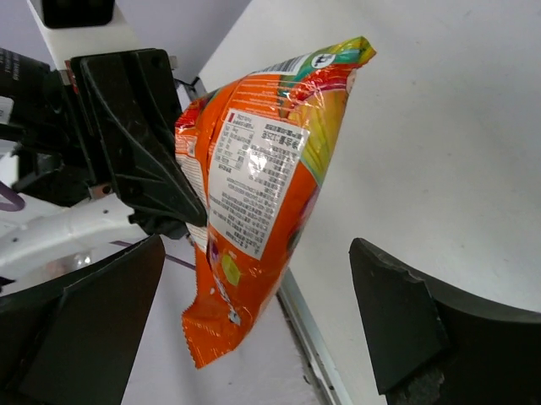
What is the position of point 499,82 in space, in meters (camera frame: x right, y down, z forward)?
(0.223, -0.123, 0.320)

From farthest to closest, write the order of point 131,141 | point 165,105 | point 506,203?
1. point 506,203
2. point 165,105
3. point 131,141

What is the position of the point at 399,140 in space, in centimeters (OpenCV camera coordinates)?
(14.8, -7.7, 38.0)

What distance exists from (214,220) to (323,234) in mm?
281

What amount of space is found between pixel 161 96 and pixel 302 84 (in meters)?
0.127

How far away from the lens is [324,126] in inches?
5.22

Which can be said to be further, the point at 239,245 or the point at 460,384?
the point at 239,245

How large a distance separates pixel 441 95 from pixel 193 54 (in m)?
0.498

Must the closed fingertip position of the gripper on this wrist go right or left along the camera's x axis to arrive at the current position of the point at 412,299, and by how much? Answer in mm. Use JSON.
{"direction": "right", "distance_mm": 44}

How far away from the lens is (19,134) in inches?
10.14

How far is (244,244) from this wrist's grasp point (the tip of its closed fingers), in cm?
0.8

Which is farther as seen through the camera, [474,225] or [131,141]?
[474,225]

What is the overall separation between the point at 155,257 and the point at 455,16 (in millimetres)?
398

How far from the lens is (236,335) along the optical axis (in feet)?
0.523

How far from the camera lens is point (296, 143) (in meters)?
0.138

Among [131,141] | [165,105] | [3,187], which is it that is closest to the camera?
[131,141]

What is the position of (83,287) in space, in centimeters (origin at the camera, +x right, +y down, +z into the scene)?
(-5.0, 2.1, 8.7)

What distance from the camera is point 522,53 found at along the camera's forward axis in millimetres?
310

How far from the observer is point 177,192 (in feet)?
0.660

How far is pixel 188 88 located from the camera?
0.685 meters

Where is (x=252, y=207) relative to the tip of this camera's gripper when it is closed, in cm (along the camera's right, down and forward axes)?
(-0.2, -1.7, 0.1)

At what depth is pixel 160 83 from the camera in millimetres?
226

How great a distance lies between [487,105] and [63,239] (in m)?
0.518

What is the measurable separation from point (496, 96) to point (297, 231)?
29.5cm

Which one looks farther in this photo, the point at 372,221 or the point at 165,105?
the point at 372,221

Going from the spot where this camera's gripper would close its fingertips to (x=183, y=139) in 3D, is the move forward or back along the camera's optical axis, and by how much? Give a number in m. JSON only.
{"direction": "forward", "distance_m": 0.048}

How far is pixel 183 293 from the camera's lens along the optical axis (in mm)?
625
